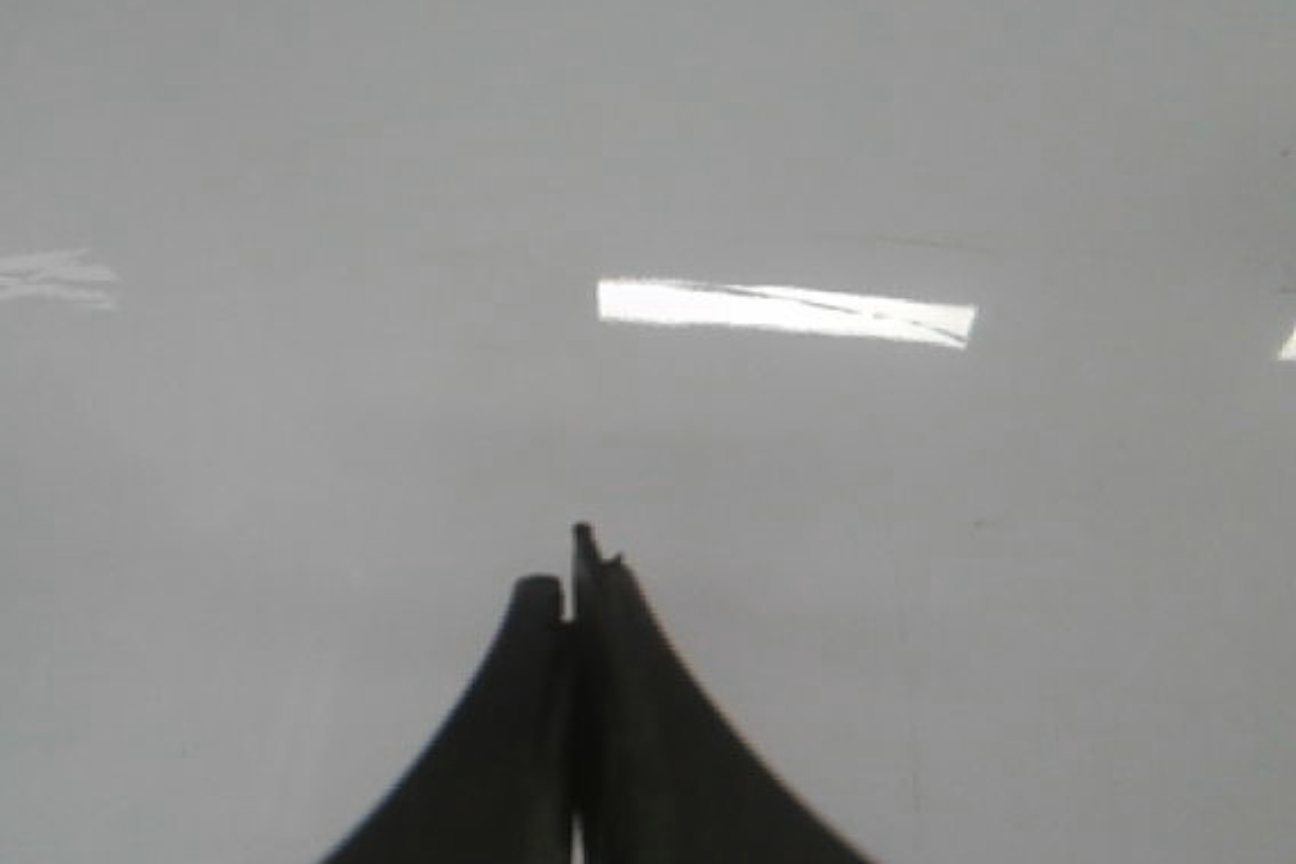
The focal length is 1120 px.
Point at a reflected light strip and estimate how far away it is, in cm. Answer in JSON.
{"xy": [660, 302], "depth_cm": 40.8}
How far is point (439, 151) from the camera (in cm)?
41.9
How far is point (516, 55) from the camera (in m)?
0.416
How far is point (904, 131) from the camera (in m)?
0.399
